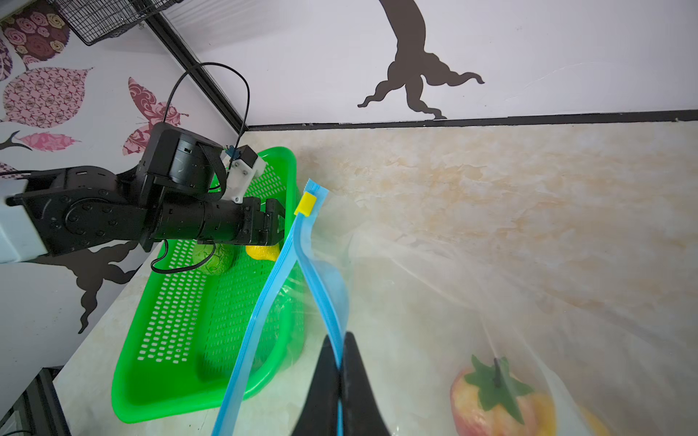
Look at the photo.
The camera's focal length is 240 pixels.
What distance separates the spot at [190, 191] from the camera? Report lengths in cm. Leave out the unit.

28.5

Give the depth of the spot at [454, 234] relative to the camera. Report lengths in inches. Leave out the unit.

13.5

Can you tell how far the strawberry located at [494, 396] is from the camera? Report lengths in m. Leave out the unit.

0.238

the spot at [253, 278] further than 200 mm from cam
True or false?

True.

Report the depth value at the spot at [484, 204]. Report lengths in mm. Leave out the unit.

350

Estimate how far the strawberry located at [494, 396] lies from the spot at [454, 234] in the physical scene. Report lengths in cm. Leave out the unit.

17.3

